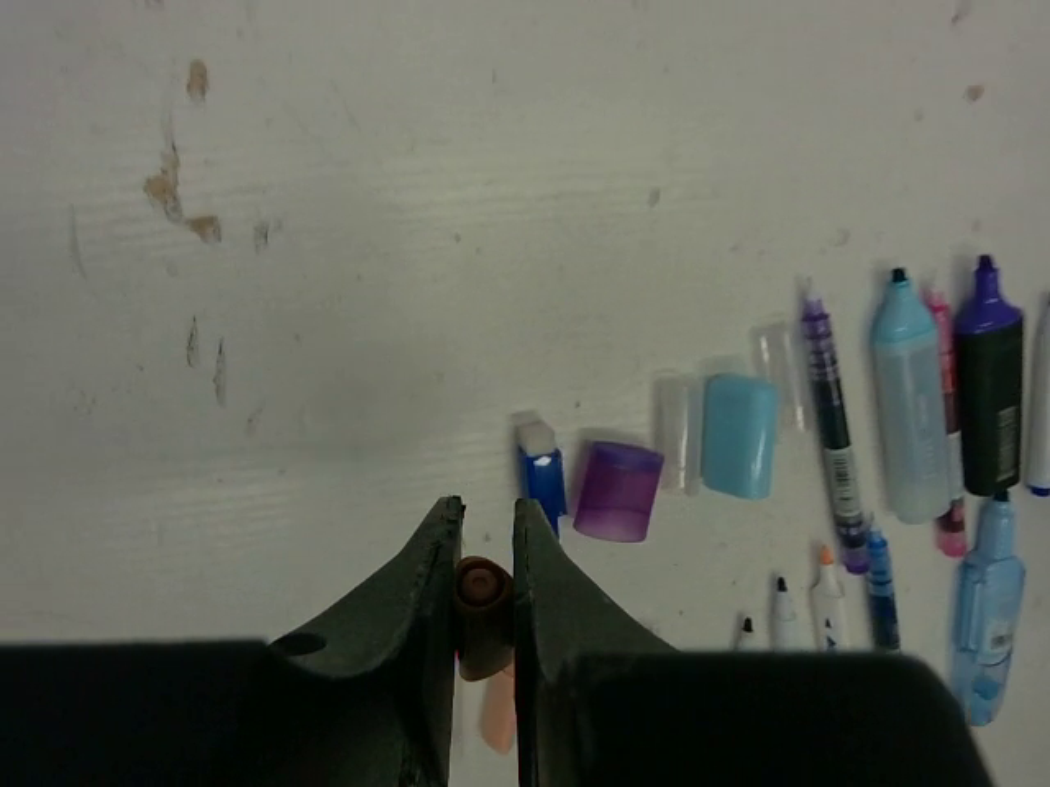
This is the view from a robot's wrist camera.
- Find the real distance, not the image one, between the purple cap seen at [620, 479] and the white marker seen at [829, 597].
- 11.3 centimetres
- Of the white marker seen at [829, 597] and the purple cap seen at [620, 479], which one is farther from the camera?
- the white marker
- Judging by the image, how wide do you think the purple cap seen at [620, 479] is?
- 2.5 centimetres
